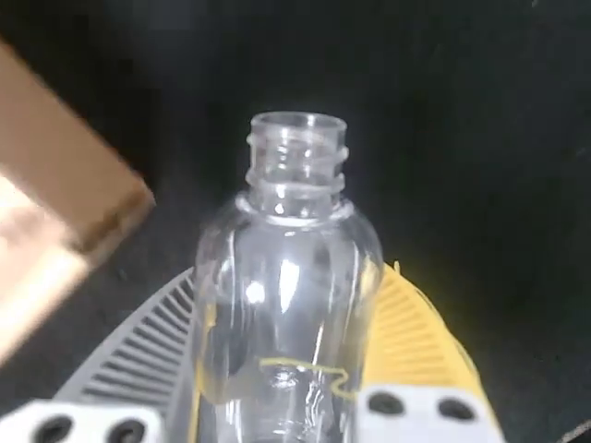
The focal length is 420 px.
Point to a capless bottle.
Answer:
[295,170]

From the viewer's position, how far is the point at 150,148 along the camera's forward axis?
0.149 m

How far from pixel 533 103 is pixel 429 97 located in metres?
0.033

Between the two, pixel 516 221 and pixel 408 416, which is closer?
pixel 408 416

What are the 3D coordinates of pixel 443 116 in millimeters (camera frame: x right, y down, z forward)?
(52, -33, 139)

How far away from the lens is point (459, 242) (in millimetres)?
149

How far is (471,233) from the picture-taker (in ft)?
0.486

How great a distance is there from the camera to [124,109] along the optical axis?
14.6cm

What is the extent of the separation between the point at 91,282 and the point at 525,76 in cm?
16.9

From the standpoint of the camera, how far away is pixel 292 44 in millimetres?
136

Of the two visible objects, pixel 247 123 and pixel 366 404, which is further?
pixel 247 123

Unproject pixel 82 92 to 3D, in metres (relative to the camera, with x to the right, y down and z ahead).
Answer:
(-0.070, -0.043, 0.146)

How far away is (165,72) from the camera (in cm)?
14.2

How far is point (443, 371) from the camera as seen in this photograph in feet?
0.282

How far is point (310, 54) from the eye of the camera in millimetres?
137

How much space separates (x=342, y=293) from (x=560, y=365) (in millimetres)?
121

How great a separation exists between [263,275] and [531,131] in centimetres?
10.6
